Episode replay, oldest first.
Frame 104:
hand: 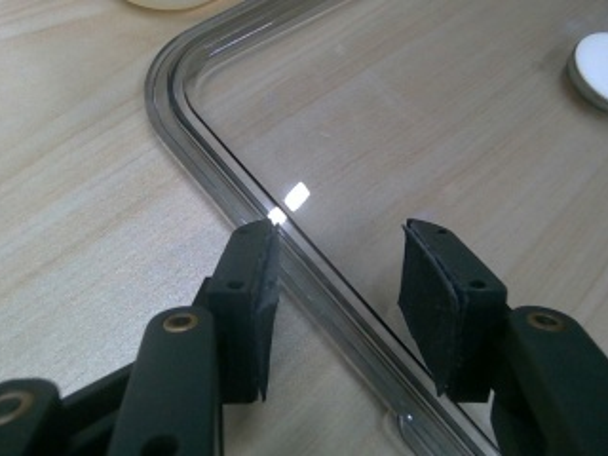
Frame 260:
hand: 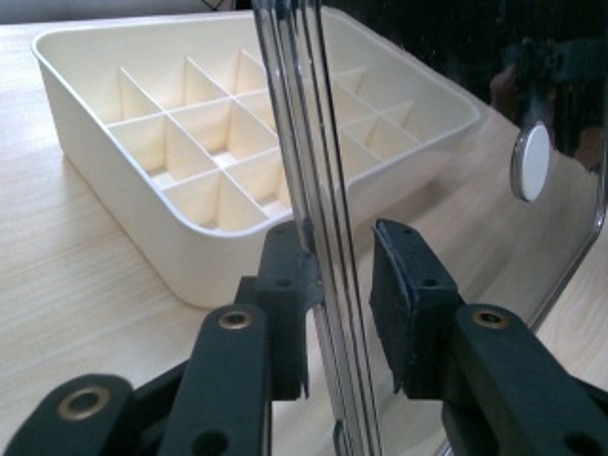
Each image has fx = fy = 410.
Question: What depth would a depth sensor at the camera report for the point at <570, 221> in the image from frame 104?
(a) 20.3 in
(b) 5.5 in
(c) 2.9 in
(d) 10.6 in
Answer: (b)

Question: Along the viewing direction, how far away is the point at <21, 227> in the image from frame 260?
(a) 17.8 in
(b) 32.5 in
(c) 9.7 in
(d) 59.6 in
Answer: (c)

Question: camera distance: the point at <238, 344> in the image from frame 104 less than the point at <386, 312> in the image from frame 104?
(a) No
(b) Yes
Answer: (b)

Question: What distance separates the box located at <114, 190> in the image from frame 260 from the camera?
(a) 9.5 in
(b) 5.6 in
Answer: (a)

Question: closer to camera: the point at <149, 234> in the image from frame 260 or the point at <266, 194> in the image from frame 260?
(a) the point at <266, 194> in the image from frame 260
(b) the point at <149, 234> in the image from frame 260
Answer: (b)

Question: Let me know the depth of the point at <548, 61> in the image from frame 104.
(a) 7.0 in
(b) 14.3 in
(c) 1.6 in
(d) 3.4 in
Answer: (a)

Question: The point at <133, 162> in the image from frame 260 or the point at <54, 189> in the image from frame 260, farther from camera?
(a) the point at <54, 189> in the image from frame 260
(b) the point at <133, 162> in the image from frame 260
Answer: (a)

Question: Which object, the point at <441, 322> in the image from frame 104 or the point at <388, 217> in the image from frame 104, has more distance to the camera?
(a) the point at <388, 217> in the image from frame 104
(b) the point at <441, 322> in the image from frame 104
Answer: (a)

